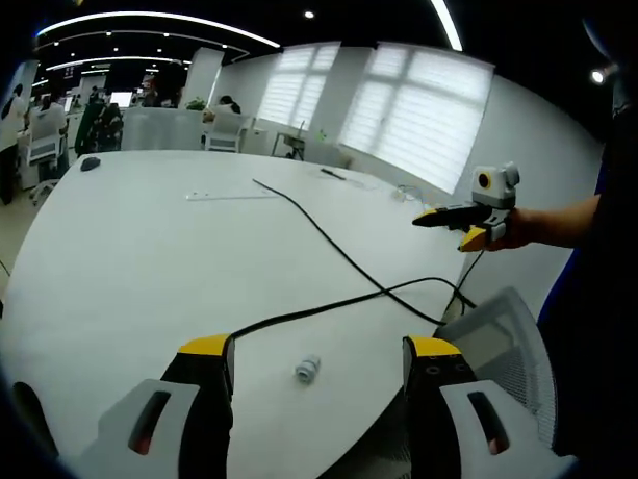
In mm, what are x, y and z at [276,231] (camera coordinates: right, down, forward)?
(-96, -18, 492)

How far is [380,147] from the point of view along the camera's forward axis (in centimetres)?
266.8

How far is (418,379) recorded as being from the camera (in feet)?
0.241

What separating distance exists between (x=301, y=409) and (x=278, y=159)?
1.313 meters

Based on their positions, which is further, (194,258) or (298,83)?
(298,83)

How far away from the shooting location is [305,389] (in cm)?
20.3

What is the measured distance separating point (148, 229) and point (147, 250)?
6.9 cm

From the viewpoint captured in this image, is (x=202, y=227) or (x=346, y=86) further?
(x=346, y=86)

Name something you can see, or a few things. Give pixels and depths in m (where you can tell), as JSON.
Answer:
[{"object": "grey mesh chair", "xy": [507, 347]}, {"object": "cable", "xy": [329, 306]}, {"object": "gland", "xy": [308, 369], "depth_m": 0.222}]

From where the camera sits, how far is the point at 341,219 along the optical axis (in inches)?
28.04

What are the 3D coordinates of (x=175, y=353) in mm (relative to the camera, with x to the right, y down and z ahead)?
(-157, 124, 179)

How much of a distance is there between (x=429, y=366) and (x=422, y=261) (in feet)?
2.022

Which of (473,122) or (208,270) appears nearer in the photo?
(208,270)

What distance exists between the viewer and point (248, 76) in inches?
188.09

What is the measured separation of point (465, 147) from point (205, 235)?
260.9 centimetres

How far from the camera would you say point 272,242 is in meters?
0.450

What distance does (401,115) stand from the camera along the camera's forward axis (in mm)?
2379

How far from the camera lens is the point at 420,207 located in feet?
5.146
